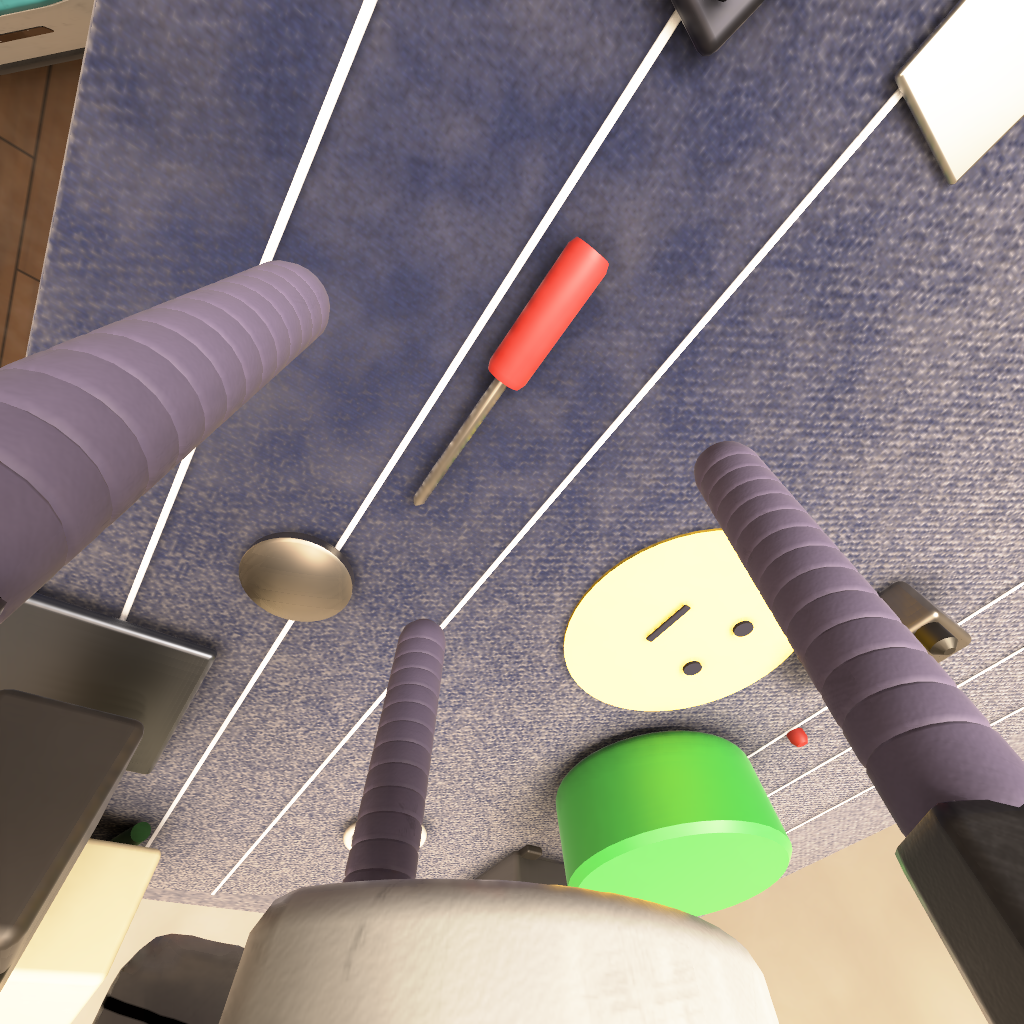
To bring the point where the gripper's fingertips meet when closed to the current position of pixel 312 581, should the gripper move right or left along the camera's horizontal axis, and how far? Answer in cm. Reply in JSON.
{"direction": "left", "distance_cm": 15.7}

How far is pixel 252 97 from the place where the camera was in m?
0.234

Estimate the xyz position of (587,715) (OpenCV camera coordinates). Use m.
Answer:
(0.088, 0.237, 0.552)

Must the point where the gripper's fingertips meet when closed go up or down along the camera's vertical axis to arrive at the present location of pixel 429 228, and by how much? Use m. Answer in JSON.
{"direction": "up", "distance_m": 0.154}

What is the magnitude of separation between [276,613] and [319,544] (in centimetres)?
8.5

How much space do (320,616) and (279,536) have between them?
0.084m

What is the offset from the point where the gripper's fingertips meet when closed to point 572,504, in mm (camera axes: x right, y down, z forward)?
(57, 2, 245)

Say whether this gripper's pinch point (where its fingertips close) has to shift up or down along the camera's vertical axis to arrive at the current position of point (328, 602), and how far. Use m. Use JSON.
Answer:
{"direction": "down", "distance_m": 0.085}

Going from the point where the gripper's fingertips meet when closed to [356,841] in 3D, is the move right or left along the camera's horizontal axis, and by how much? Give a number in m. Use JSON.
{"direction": "left", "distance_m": 0.030}

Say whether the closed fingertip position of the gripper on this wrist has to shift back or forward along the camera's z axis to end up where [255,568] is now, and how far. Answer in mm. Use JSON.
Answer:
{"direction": "forward", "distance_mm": 239}

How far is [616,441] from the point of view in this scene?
1.172 feet

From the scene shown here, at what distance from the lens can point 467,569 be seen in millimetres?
414

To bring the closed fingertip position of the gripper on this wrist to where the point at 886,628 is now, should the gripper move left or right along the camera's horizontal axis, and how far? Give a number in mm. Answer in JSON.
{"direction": "right", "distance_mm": 66}

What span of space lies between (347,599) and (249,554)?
0.275 feet

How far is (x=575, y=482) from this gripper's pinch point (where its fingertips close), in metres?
0.241

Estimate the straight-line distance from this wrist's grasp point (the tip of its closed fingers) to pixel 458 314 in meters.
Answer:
0.197

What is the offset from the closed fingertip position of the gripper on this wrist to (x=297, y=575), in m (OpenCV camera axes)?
(-0.167, 0.060, 0.244)

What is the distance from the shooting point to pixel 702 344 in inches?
12.69

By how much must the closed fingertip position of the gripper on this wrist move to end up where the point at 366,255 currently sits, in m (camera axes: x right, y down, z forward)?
(-0.077, -0.141, 0.135)

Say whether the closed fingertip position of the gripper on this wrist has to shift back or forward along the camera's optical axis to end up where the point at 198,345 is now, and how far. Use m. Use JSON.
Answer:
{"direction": "back", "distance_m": 0.078}
